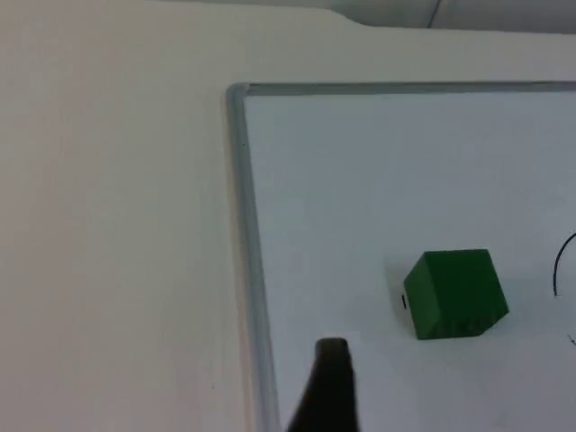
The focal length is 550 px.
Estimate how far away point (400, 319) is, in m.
0.417
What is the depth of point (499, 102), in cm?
56.7
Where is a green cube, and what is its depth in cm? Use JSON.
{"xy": [454, 293], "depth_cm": 37.7}
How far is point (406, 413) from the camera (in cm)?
38.0
